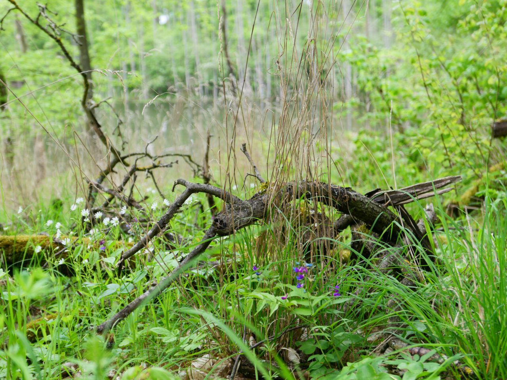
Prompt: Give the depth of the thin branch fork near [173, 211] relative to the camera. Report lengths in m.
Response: Maybe 1.34 m.

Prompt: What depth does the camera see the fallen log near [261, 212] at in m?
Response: 1.33 m or so.

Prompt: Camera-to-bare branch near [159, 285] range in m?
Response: Depth: 1.19 m.

